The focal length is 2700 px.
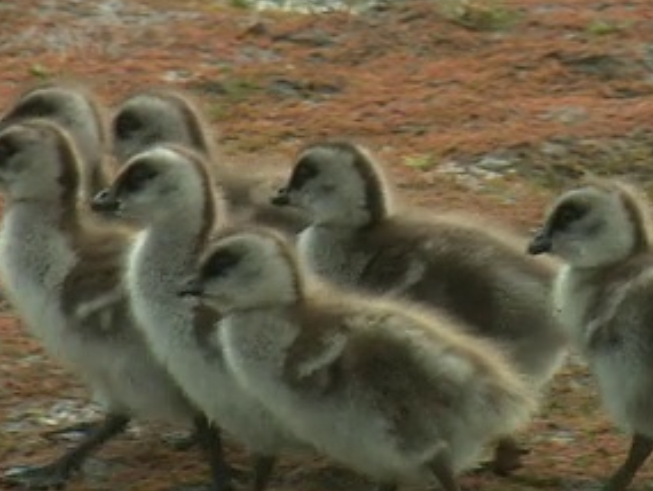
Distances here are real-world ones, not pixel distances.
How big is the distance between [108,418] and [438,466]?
185 cm

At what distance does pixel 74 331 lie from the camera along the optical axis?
11388mm

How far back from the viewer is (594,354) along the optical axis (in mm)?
10937

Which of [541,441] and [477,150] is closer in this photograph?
[541,441]

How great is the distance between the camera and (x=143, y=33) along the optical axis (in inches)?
751

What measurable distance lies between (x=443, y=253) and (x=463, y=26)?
7646 mm

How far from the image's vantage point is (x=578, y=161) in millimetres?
15773

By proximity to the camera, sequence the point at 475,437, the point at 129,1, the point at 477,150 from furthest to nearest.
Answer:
the point at 129,1, the point at 477,150, the point at 475,437

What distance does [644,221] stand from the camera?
1114 cm

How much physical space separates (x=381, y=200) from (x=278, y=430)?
4.30 feet

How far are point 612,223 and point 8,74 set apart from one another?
776cm

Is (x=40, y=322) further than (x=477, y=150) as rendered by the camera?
No

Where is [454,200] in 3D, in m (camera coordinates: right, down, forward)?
(0.72, -0.25, 15.13)

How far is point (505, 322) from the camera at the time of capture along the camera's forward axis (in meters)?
11.2

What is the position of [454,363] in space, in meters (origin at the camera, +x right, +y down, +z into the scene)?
(0.48, 0.44, 10.15)

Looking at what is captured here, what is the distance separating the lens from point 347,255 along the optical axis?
38.2 ft

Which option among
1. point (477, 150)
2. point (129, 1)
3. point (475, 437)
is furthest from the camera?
point (129, 1)

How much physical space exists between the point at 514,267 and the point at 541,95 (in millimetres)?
5975

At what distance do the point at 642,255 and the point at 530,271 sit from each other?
1.67ft

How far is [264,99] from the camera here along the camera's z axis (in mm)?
17222

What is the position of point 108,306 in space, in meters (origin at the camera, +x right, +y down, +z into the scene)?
(-0.91, 0.25, 11.30)

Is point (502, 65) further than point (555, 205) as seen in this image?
Yes

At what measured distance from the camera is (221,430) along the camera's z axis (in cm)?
1150
